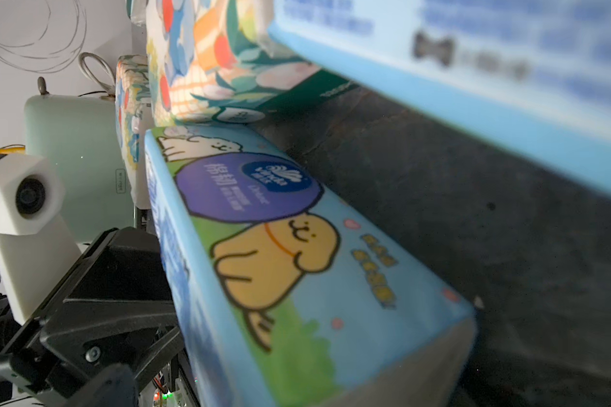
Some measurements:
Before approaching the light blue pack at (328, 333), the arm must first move 0.8 centimetres right and 4.0 centimetres up.
